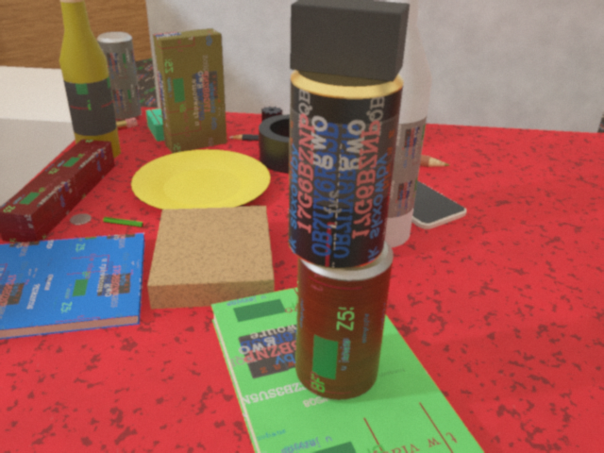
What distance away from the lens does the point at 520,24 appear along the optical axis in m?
1.136

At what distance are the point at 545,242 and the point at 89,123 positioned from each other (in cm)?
61.2

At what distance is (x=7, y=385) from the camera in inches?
18.32

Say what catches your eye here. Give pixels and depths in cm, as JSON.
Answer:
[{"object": "box", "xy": [191, 89], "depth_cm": 81.4}, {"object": "can", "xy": [341, 327], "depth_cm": 39.2}]

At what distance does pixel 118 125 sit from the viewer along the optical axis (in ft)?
2.988

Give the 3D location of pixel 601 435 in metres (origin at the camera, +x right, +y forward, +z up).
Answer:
(0.229, 0.438, -0.160)

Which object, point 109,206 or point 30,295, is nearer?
point 30,295

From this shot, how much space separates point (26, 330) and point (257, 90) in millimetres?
856

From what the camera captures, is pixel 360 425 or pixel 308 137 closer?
pixel 308 137

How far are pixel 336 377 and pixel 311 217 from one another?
13.4 centimetres

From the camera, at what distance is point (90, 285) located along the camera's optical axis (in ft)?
1.837

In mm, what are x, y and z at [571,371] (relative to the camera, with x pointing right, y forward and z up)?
(233, 494, -125)

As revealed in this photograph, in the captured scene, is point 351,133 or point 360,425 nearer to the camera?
point 351,133

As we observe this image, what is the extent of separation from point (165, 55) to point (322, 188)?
1.710 ft

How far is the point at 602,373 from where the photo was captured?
49.3 centimetres

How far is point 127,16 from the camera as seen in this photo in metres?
4.272

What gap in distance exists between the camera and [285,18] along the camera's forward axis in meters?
1.172

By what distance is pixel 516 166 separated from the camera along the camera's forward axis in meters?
0.841
